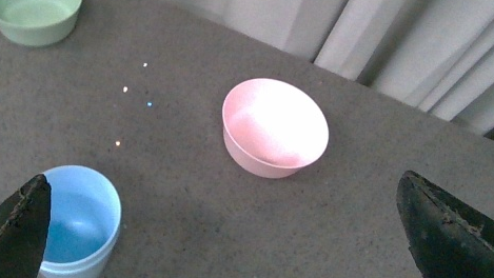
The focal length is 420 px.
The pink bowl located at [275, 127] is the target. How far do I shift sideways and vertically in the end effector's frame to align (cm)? Go 9.5 cm to the right and 22.0 cm down.
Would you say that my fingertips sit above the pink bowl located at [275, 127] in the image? No.
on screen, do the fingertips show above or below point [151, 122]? In the camera image, the fingertips are below point [151, 122].
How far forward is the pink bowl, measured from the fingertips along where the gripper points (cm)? The pink bowl is 33.5 cm ahead.
